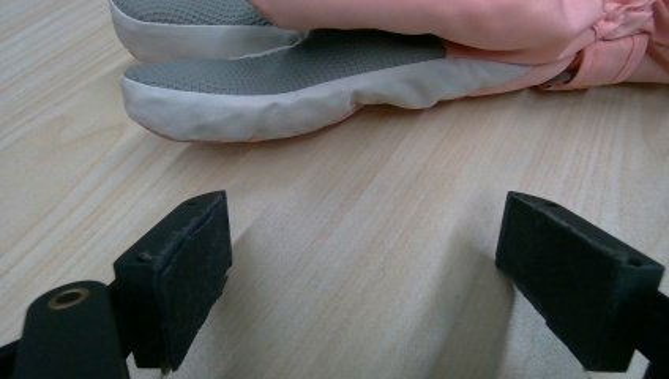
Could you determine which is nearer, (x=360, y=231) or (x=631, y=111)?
(x=360, y=231)

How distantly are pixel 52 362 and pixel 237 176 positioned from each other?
78mm

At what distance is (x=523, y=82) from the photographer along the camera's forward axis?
12.6cm

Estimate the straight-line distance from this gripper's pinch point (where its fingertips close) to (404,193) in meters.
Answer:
0.01

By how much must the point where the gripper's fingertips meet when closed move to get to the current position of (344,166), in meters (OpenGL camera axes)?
(-0.006, 0.015, -0.005)

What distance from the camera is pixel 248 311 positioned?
3.80 inches

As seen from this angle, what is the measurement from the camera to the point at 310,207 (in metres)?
0.11

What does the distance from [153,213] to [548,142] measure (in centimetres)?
13.9

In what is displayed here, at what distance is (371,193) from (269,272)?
41 mm

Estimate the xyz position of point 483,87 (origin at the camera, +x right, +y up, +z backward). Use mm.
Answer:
(54, 37, -125)

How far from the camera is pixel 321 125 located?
11.9cm

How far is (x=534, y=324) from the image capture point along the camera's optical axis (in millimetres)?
95

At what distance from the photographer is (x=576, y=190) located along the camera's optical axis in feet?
0.38

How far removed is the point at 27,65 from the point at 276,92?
0.386 feet

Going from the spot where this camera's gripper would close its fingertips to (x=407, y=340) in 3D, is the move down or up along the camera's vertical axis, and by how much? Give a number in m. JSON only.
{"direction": "down", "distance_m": 0.034}

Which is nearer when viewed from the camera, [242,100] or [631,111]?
[242,100]

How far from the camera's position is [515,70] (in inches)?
4.77

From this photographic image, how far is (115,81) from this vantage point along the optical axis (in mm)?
137

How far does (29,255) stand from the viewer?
0.10 m

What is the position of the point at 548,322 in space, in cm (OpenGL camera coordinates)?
(4.8, -3.0, -7.6)

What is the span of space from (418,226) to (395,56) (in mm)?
57

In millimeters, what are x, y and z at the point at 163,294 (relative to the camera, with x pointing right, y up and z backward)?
(-30, -18, -59)

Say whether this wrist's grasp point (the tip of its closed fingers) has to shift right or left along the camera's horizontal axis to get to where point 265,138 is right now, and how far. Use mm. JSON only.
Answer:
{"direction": "left", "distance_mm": 33}

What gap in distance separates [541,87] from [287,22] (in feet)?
0.33

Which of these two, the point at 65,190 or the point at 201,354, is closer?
the point at 201,354
